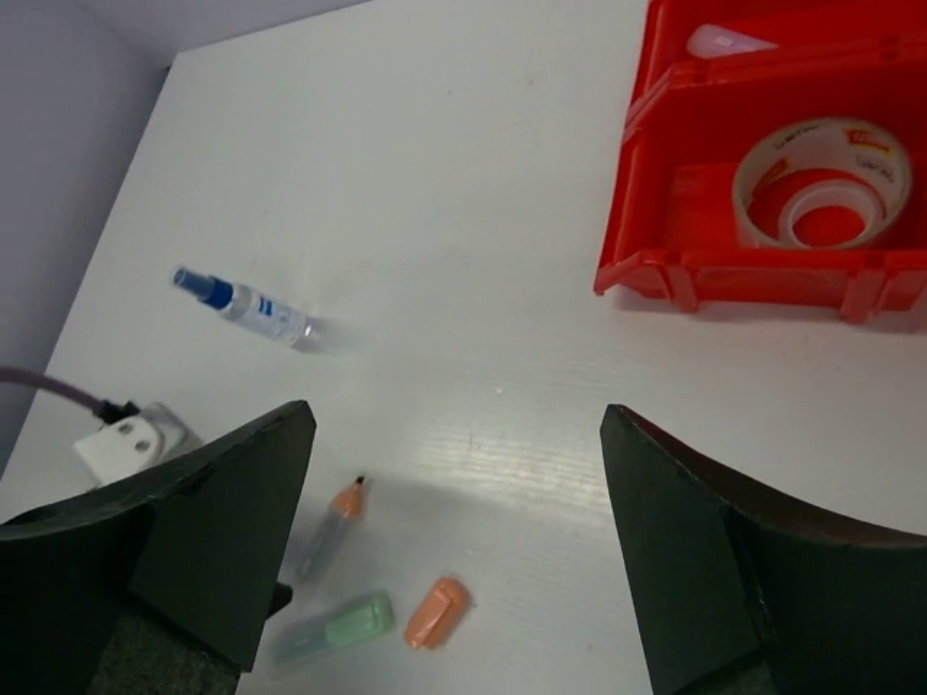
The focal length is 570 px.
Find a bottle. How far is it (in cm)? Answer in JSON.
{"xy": [239, 304], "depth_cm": 43.0}
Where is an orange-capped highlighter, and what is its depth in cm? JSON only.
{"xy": [445, 604], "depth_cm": 35.5}
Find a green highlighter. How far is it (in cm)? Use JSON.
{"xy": [362, 618], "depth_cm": 37.6}
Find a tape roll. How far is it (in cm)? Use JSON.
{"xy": [863, 165], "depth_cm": 32.0}
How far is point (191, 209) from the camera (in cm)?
65.0
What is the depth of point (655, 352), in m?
0.362
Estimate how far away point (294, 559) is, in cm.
43.4
